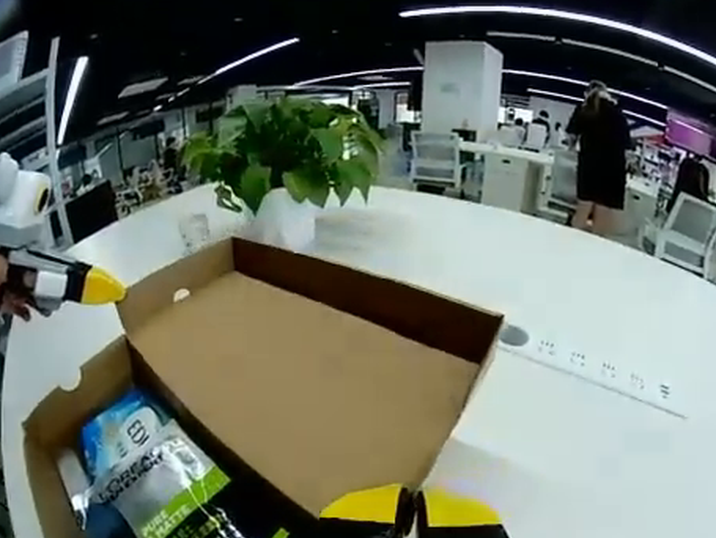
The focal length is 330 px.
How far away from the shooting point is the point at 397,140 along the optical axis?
519.2cm

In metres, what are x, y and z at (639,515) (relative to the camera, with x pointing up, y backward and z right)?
(-0.188, -0.136, 0.222)

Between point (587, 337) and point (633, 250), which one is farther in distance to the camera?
point (633, 250)

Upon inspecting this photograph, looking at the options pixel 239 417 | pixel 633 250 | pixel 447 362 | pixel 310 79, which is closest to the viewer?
pixel 239 417

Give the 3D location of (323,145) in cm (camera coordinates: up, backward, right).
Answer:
(19.3, -49.2, -5.8)

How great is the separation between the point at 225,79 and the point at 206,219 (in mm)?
6843

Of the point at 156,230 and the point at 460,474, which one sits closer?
the point at 460,474

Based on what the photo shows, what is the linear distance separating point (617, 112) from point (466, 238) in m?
2.226

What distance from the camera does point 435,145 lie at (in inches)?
119.48

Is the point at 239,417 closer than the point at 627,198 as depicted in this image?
Yes

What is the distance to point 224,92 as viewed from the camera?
5.800 metres

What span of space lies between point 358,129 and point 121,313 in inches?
18.47

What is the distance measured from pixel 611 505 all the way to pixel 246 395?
0.292 m

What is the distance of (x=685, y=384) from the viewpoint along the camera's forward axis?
0.248 m

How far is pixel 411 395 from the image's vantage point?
0.180 meters

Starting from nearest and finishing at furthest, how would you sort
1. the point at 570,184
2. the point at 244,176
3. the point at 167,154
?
1. the point at 244,176
2. the point at 570,184
3. the point at 167,154

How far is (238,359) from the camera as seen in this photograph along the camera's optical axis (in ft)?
0.722

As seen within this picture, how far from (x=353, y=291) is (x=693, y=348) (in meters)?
0.523

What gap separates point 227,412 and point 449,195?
3201 mm

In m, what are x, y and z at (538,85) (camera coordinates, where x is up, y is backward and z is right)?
(3.885, -5.223, 3.329)

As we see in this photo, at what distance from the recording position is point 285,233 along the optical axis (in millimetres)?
620

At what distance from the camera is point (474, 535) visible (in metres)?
0.061

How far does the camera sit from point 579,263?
0.567 meters
